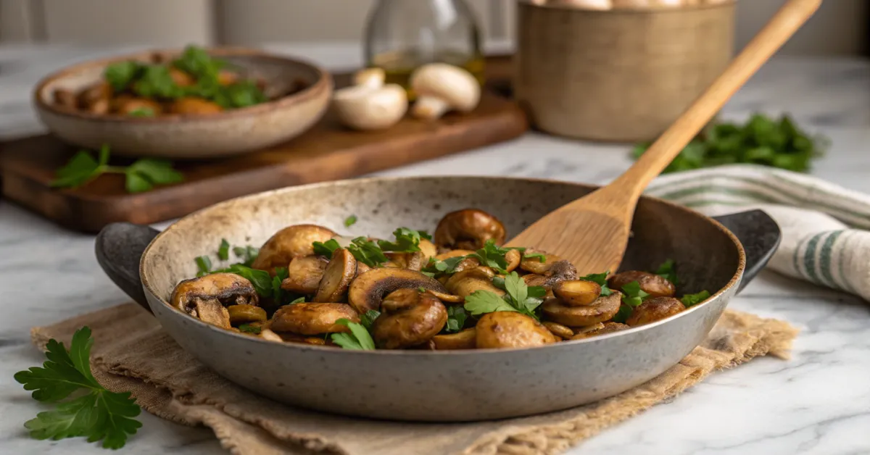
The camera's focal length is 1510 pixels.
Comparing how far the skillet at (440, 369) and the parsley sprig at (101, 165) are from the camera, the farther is the parsley sprig.
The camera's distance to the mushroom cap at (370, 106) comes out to 0.989 m.
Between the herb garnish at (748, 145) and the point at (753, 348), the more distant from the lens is the herb garnish at (748, 145).
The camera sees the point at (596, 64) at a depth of 1.001 m.
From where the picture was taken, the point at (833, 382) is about 0.653 m away.
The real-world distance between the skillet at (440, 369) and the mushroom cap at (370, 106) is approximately 0.449 m.
